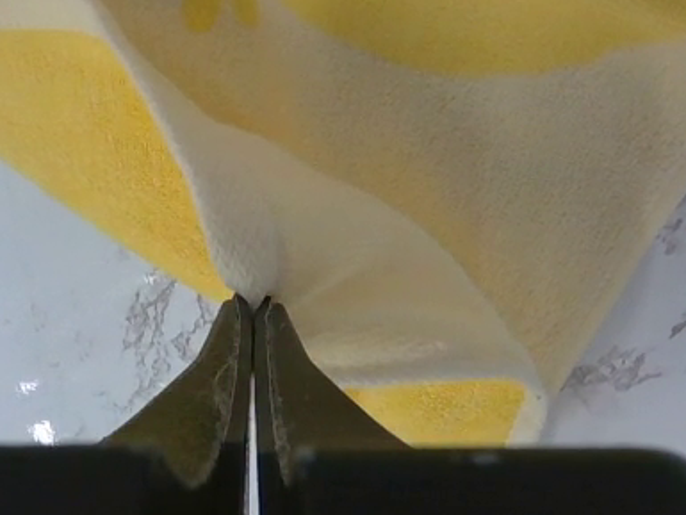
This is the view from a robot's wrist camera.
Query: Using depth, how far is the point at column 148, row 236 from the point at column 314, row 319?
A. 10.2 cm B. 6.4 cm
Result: A
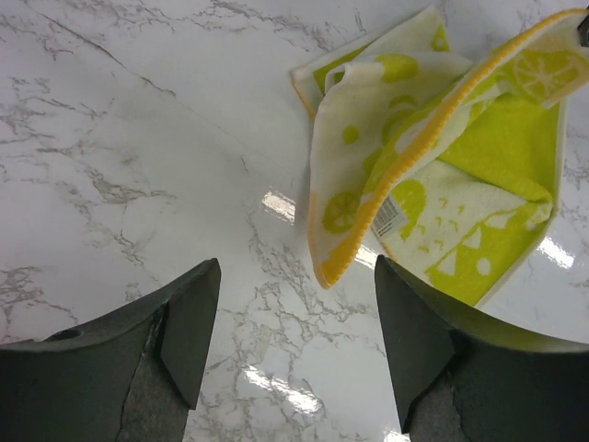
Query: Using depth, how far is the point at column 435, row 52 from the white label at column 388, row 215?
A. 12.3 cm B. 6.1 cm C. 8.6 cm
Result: A
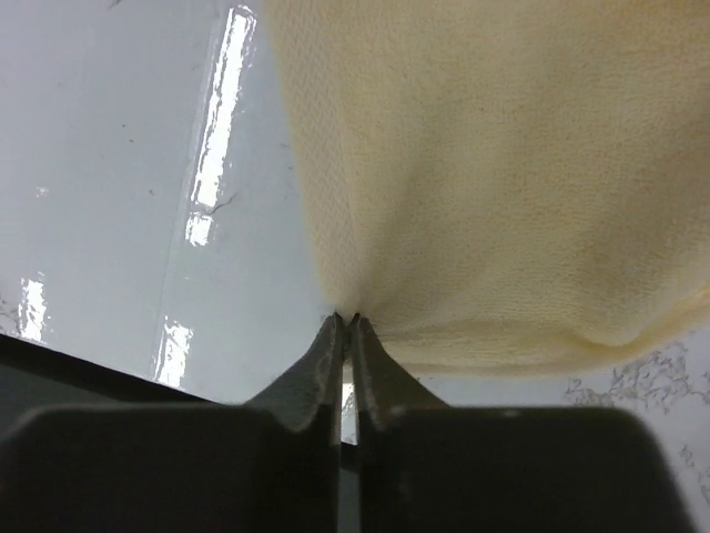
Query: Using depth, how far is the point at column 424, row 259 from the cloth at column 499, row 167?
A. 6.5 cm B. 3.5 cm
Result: B
